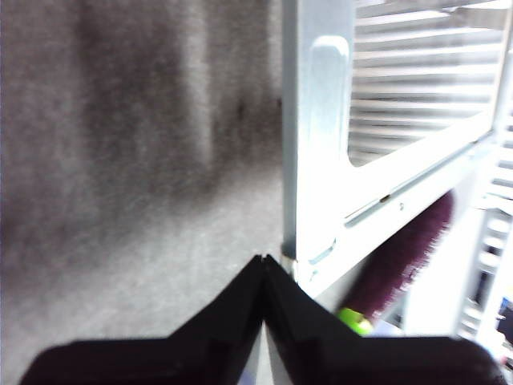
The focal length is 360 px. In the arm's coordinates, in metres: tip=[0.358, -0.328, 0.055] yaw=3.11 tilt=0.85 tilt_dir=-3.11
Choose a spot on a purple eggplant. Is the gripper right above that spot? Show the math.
Purple eggplant: pixel (401, 257)
Where the gripper would land: (192, 246)
Gap right in the image ≈ 0.181 m
Gap up in the image ≈ -0.070 m
Image right, in the arm's axes = (cos(yaw), sin(yaw)) = (cos(3.11), sin(3.11)) = (-1.000, 0.032)
Image up, in the arm's axes = (-sin(yaw), cos(yaw)) = (-0.032, -1.000)
Move = gap right × image right + gap up × image up = 0.181 × (-1.000, 0.032) + (-0.070) × (-0.032, -1.000) = (-0.179, 0.076) m
Goal = tip + move = (0.358, -0.328) + (-0.179, 0.076) = (0.179, -0.252) m
Length of the move = √((-0.179)² + 0.076²) = 0.194 m
Lined up (within 0.02 m)? 0.194 ≥ 0.02, so no
